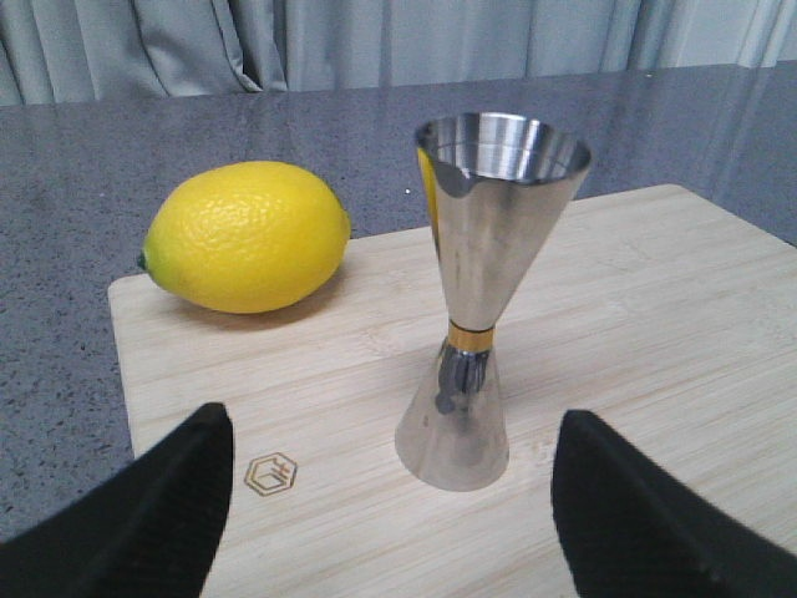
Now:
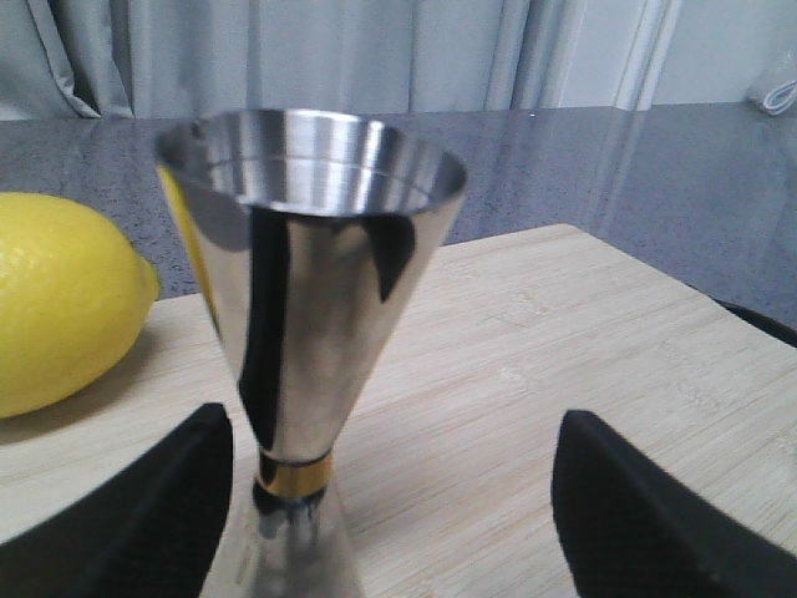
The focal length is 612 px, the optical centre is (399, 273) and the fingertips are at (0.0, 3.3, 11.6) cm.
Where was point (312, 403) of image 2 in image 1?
[490, 289]
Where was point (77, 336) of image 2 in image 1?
[308, 261]
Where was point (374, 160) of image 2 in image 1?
[532, 144]
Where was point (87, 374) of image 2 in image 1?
[310, 287]
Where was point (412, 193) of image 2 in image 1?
[556, 166]
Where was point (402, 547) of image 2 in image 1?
[530, 412]
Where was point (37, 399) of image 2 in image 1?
[279, 302]
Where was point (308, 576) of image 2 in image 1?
[478, 402]
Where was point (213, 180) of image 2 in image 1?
[439, 155]
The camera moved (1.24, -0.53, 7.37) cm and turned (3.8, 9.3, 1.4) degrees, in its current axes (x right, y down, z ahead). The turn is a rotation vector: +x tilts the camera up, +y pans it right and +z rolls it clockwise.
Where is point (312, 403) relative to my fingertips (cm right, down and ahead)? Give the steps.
Match in image 1: (490, 289)
Lens distortion: small
With the camera's turn undone = (490, 289) rotated by (-3.8, -9.3, -1.4) degrees = (391, 328)
Shift in x = 391 - 312 = 79 px
Pixels from centre = 391 - 399 = -8 px
Depth = (focal length × move right - pixels from centre × move ahead) / shift = (612 × 1.24 - (-8) × 7.37) / 79 = (758.88 - (-58.96)) / 79 = 817.84 / 79 = 10.4 cm
Right of the camera = (x - centre x) × depth / focal length = (312 - 399) × 10.4 / 612 = -1.5 cm
Down from the camera = (y - centre y) × depth / focal length = (403 - 273) × 10.4 / 612 = 2.2 cm
From the fingertips = (right, down, depth) - fingertips = (-1.5, 2.2, 10.4) - (0.0, 3.3, 11.6) = (-1.5, -1.1, -1.2) cm
Would the fingertips close on that exact spot? maybe
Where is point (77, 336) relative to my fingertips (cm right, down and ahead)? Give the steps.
Match in image 1: (308, 261)
Lens distortion: small
With the camera's turn undone = (308, 261) rotated by (-3.8, -9.3, -1.4) degrees = (203, 306)
Shift in x = 203 - 77 = 126 px
Pixels from centre = 203 - 399 = -196 px
Depth = (focal length × move right - pixels from centre × move ahead) / shift = (612 × 1.24 - (-196) × 7.37) / 126 = (758.88 - (-1444.52)) / 126 = 2203.4 / 126 = 17.5 cm
Right of the camera = (x - centre x) × depth / focal length = (77 - 399) × 17.5 / 612 = -9.2 cm
Down from the camera = (y - centre y) × depth / focal length = (336 - 273) × 17.5 / 612 = 1.8 cm
From the fingertips = (right, down, depth) - fingertips = (-9.2, 1.8, 17.5) - (0.0, 3.3, 11.6) = (-9.2, -1.5, 5.9) cm
Would the fingertips close on that exact spot? no
